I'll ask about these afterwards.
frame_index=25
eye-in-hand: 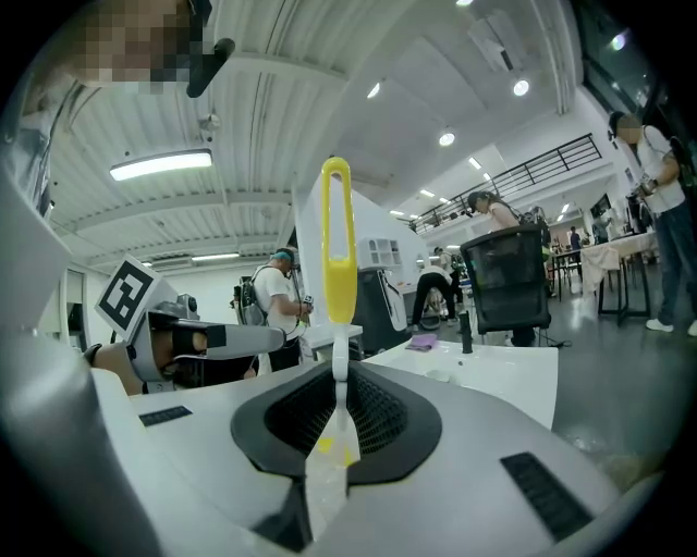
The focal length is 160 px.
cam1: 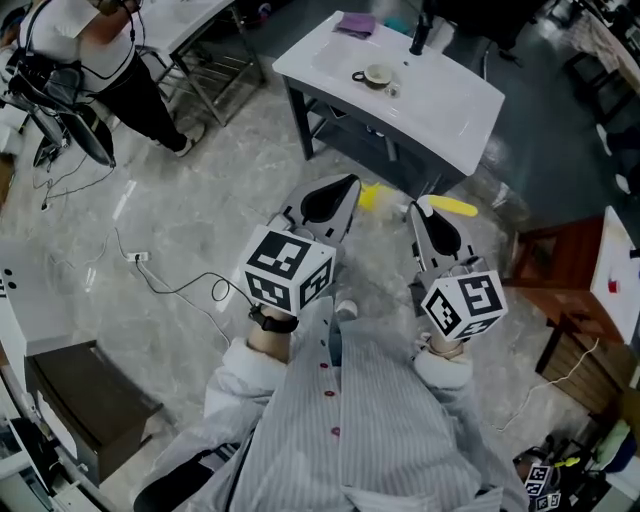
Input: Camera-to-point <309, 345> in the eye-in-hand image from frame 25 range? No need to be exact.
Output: Approximately 1.2 meters.
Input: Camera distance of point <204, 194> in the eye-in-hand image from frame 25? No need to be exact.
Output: Approximately 1.8 meters.
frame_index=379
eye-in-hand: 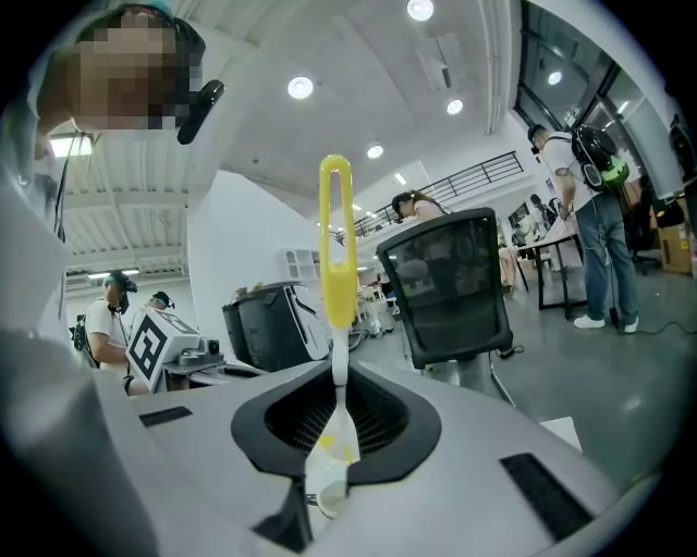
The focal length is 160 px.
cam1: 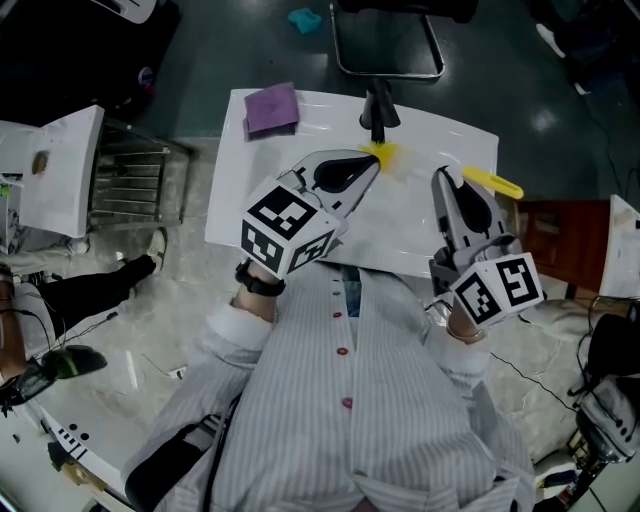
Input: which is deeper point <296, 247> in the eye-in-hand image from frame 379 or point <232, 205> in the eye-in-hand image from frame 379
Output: Point <296, 247> in the eye-in-hand image from frame 379.
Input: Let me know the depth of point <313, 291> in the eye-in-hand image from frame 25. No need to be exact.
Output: Approximately 2.1 meters.
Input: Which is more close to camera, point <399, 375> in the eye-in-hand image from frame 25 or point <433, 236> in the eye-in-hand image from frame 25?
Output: Point <399, 375> in the eye-in-hand image from frame 25.
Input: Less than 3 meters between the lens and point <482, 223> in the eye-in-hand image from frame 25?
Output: No.
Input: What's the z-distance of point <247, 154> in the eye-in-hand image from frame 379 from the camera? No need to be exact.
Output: Approximately 3.8 meters.
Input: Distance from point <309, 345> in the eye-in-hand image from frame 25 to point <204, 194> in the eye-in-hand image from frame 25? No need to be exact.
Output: Approximately 2.6 meters.
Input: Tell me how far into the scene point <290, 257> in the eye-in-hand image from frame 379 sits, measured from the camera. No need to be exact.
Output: Approximately 3.0 meters.
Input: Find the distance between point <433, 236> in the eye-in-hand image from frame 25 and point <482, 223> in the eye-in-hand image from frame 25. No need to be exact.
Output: Approximately 1.9 meters.
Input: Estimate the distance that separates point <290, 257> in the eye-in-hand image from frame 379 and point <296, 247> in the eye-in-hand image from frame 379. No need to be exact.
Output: Approximately 0.4 meters.
